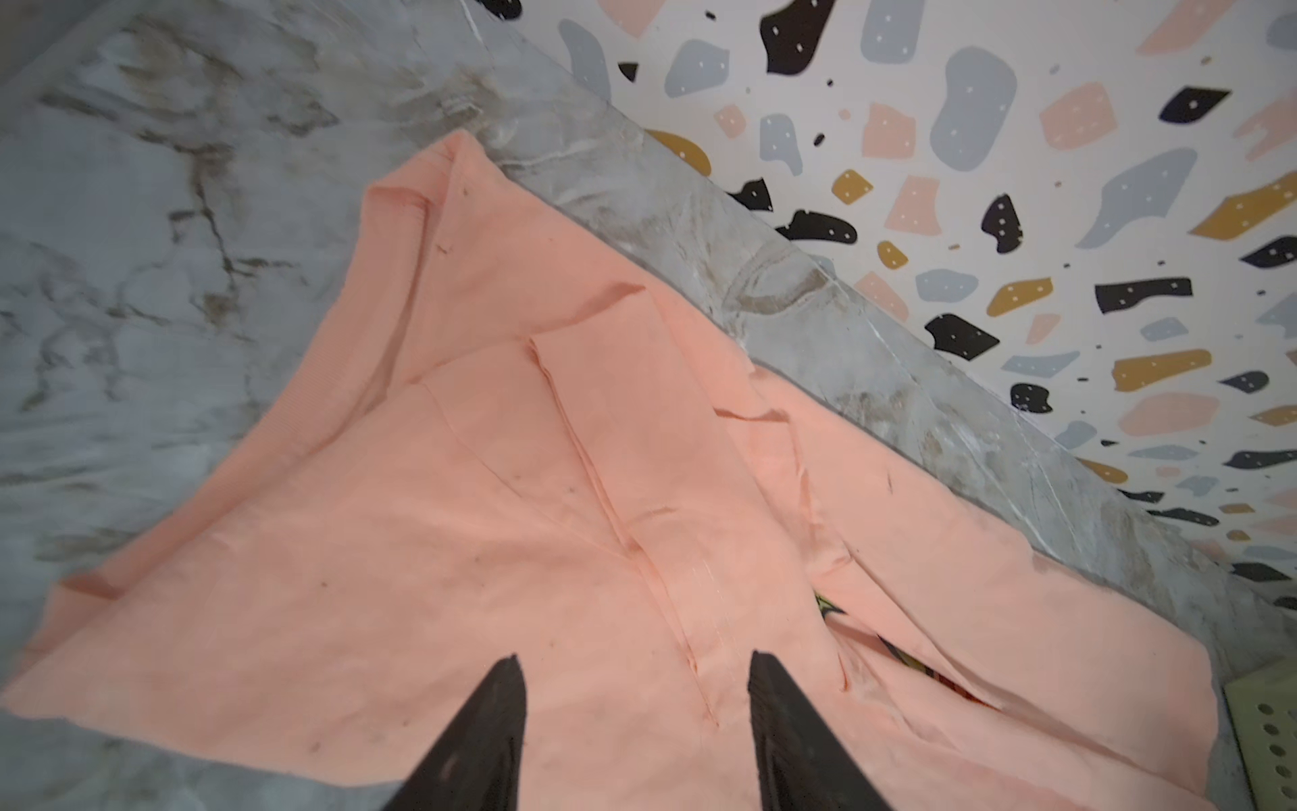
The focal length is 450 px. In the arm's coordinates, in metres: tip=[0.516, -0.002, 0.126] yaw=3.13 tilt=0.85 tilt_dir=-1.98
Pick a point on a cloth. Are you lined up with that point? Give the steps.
Cloth: at (636, 668)
Going straight down, the gripper lands at: (527, 631)
Gap right in the image ≈ 0.050 m
Gap up in the image ≈ -0.016 m
Image right, in the arm's axes = (cos(yaw), sin(yaw)) = (cos(3.13), sin(3.13)) = (-1.000, 0.012)
Image up, in the arm's axes = (-sin(yaw), cos(yaw)) = (-0.012, -1.000)
Move = gap right × image right + gap up × image up = 0.050 × (-1.000, 0.012) + (-0.016) × (-0.012, -1.000) = (-0.050, 0.017) m
Target = tip + move = (0.516, -0.002) + (-0.050, 0.017) = (0.466, 0.015) m
Length of the move = √((-0.050)² + 0.017²) = 0.053 m
Lined up (within 0.02 m)? 0.053 ≥ 0.02, so no
